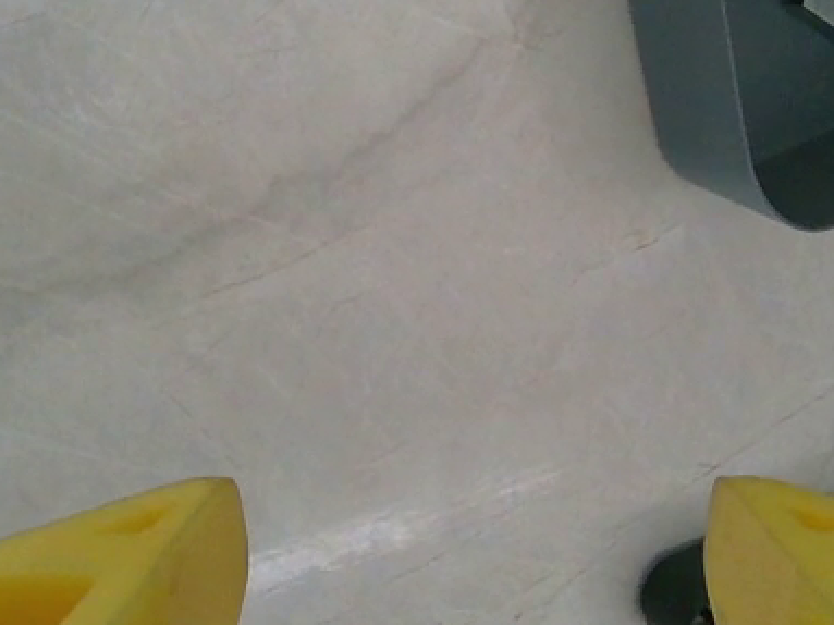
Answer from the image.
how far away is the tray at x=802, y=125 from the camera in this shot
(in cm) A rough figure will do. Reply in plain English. Roughly 26 centimeters.
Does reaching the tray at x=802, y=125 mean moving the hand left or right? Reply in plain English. I'd say right.
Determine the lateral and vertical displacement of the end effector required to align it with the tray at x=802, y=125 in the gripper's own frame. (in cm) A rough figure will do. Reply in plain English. You'd move 10 centimeters right and 2 centimeters down.
